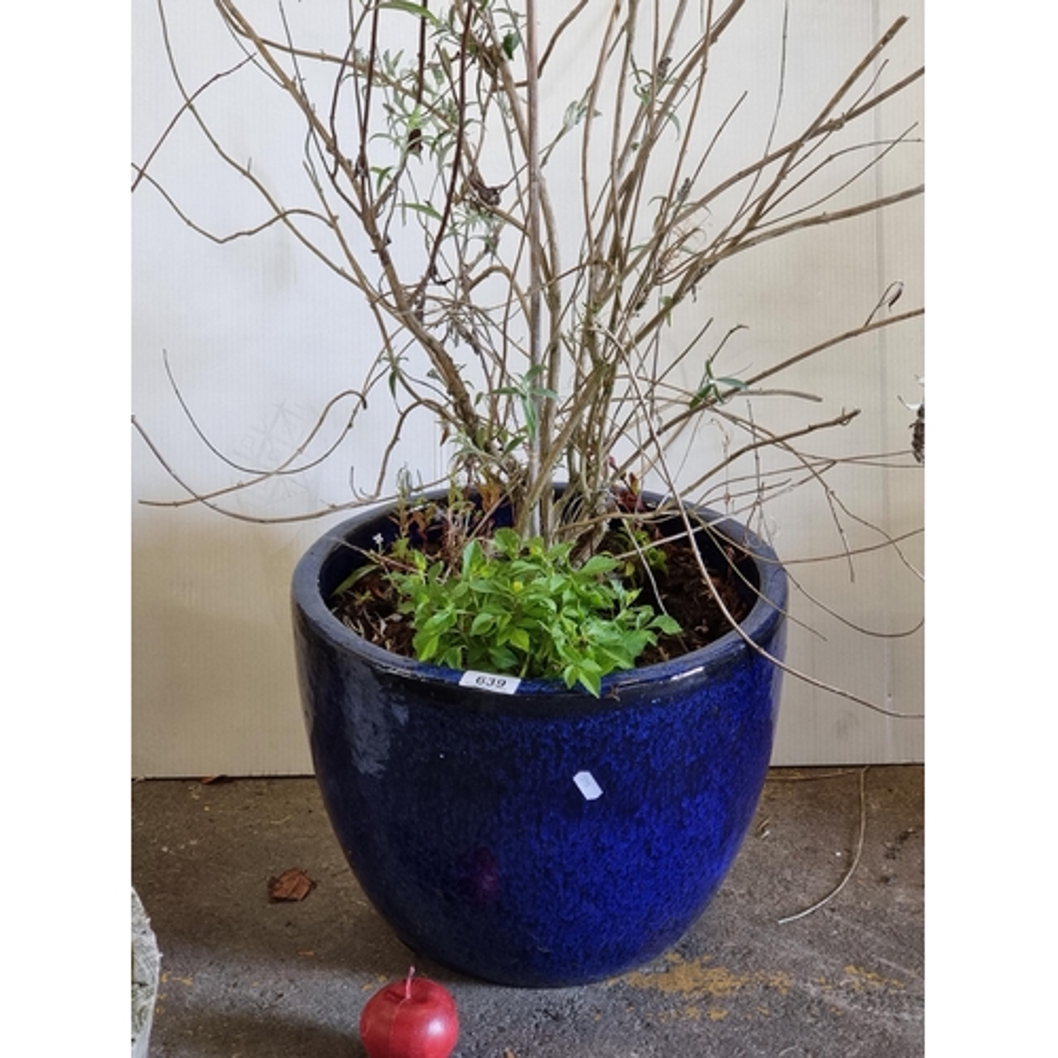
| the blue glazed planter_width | 0.39 metres |
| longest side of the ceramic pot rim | 0.40 metres |
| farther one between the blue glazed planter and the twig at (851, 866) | The twig |
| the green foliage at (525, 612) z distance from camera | 1.50 metres |
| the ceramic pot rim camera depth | 1.46 metres |
